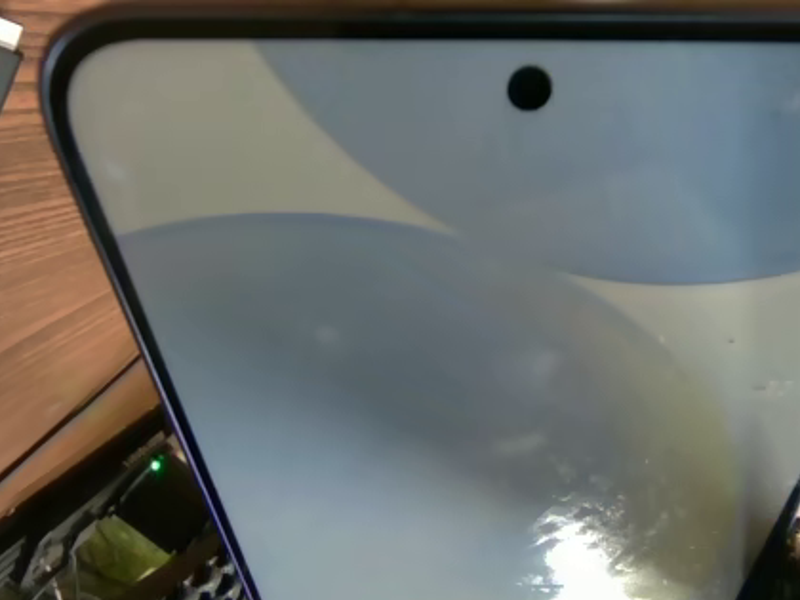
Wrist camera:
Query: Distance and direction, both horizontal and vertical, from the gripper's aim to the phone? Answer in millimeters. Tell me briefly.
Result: 5 mm to the right and 54 mm up, then it's aligned.
